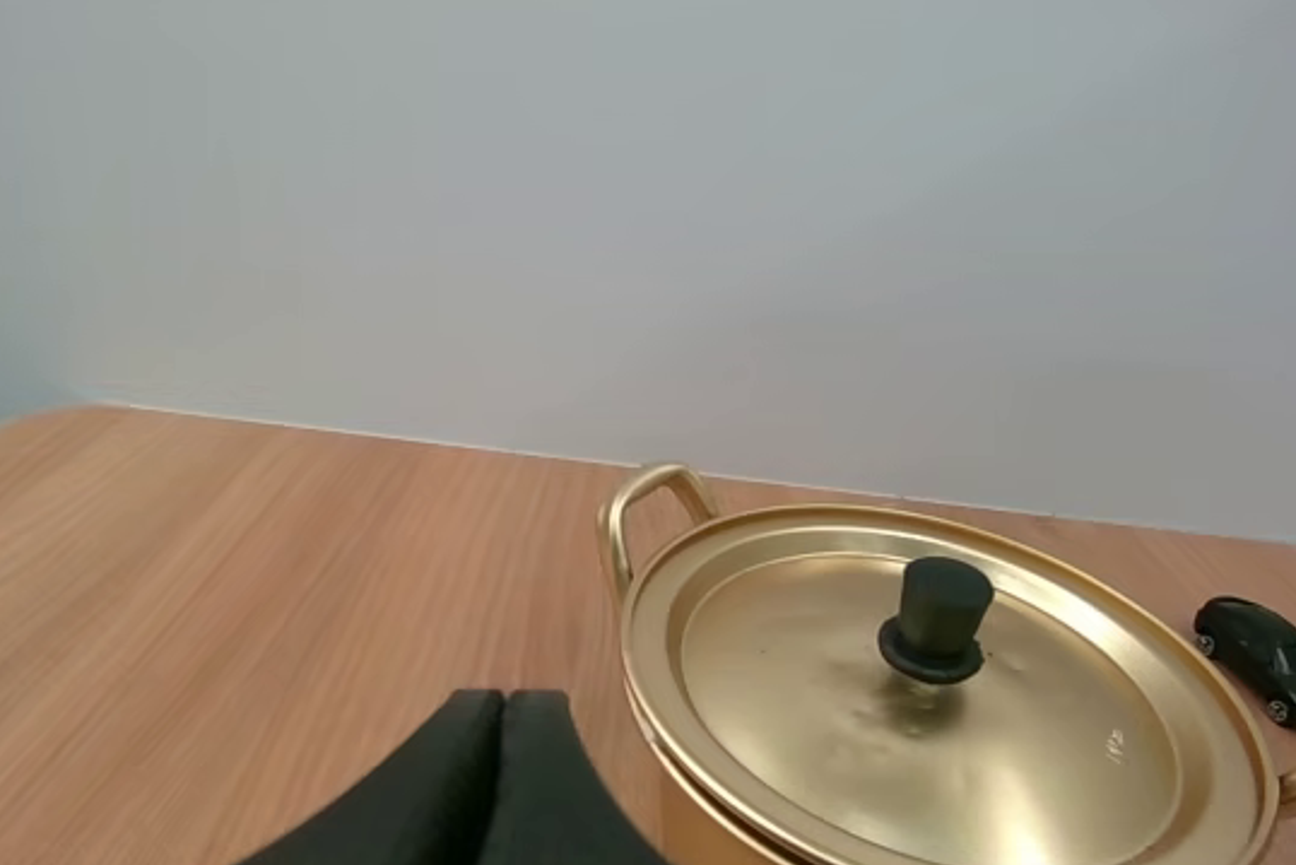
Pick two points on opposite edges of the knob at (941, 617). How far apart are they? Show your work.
Physical span ≈ 3.4 cm
Endpoints: (918, 677), (964, 561)
Apparent span = √((964 − 918)² + (677 − 561)²) = 125 px
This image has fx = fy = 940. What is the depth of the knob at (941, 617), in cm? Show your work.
Distance = focal length × physical span ÷ apparent span = 940 × 3.4 ÷ 125 = 25.6 cm
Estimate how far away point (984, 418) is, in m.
0.475
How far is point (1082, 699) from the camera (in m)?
0.252
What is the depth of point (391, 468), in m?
0.482
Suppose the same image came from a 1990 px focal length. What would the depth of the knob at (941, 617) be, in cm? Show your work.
Distance = focal length × physical span ÷ apparent span = 1990 × 3.4 ÷ 125 = 54.1 cm
